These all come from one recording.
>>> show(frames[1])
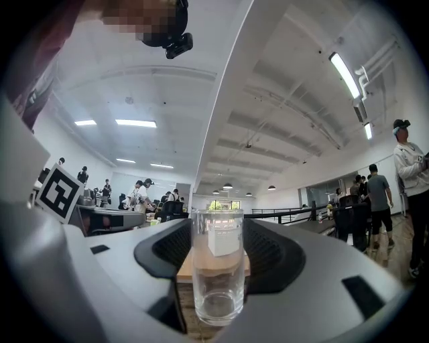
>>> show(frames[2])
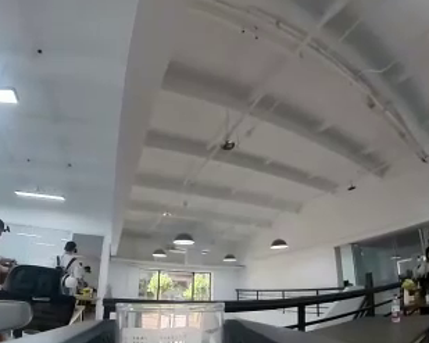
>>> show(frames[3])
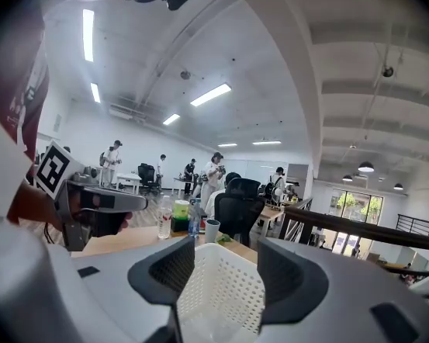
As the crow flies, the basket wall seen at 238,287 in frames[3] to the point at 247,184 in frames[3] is 0.82 m.
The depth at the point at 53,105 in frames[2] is 2.76 m.
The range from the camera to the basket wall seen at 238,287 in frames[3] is 0.19 m.
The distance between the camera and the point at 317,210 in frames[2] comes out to 6.02 m.
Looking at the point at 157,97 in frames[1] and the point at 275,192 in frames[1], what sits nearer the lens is the point at 157,97 in frames[1].
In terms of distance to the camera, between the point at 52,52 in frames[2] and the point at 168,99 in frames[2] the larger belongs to the point at 168,99 in frames[2].
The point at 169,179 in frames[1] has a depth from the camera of 5.50 m.
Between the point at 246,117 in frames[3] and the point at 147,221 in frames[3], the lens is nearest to the point at 147,221 in frames[3].
